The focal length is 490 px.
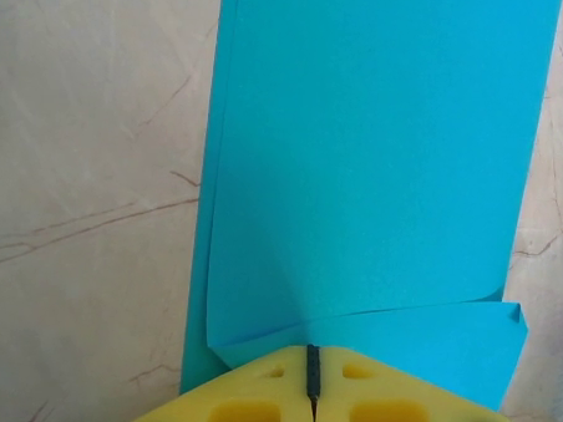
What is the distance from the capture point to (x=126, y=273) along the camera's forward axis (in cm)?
7.0

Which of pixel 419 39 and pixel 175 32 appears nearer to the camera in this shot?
pixel 175 32

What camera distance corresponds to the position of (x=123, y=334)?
0.237 ft

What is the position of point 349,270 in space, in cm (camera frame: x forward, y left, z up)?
(9.8, -1.4, -1.2)

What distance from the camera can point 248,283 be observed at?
0.275ft

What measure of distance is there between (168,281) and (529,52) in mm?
108

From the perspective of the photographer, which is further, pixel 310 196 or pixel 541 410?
pixel 541 410

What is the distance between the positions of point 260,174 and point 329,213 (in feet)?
0.06

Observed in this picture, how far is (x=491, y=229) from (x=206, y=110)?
0.293 ft

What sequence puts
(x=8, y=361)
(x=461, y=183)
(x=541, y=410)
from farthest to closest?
(x=541, y=410) → (x=461, y=183) → (x=8, y=361)

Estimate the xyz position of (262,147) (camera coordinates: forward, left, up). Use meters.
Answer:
(0.079, 0.003, 0.010)

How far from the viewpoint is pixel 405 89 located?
0.316ft

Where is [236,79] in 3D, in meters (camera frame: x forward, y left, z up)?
(0.074, 0.007, 0.020)

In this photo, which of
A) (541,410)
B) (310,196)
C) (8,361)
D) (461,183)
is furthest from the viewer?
(541,410)

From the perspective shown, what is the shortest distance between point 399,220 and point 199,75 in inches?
2.14

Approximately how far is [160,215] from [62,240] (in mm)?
13

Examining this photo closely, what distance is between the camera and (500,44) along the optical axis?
114mm

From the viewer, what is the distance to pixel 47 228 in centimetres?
6.3

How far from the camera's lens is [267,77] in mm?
77

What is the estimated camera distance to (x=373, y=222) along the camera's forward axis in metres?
0.10

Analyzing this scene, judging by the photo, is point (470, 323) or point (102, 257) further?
point (470, 323)

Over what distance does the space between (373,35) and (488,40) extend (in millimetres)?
40

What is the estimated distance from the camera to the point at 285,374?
0.259 ft
